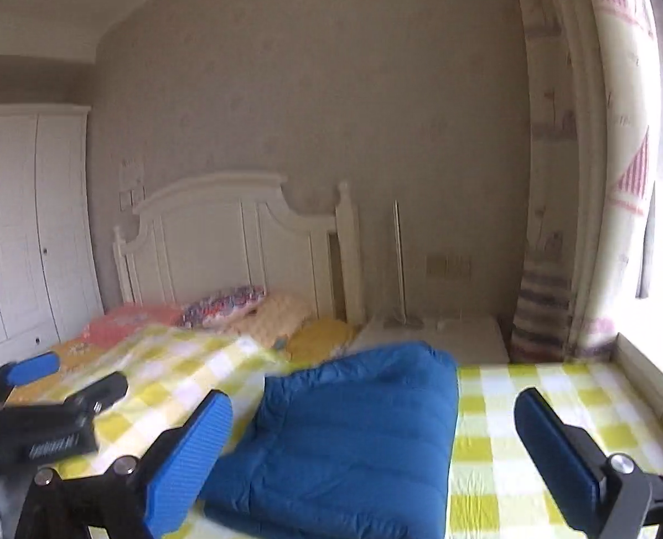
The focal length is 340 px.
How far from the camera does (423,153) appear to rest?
121.8 cm

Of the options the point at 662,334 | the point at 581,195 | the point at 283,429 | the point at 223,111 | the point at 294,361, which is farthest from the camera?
the point at 223,111

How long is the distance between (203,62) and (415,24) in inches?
42.44

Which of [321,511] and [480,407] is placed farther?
[480,407]

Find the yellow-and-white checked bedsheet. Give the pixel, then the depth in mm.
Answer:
(507, 486), 302 mm

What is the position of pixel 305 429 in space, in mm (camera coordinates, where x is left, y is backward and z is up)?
(31, -331, -167)

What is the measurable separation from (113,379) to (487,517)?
377mm

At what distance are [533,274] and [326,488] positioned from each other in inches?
35.94

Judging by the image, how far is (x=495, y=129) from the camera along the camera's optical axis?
3.607 feet

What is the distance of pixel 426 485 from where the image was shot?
25.1 cm

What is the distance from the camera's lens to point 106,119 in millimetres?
1811

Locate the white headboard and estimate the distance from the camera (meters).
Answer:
(230, 243), 1.536 meters

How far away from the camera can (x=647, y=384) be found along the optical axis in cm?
35.9

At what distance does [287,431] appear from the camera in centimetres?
33.6

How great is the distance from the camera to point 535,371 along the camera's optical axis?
0.539 m

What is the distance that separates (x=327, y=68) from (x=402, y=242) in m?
0.817

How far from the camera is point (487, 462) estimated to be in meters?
0.352

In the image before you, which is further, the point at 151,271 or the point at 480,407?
the point at 151,271

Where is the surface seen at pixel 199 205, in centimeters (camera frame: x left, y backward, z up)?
(64.7, -156.0, 31.8)
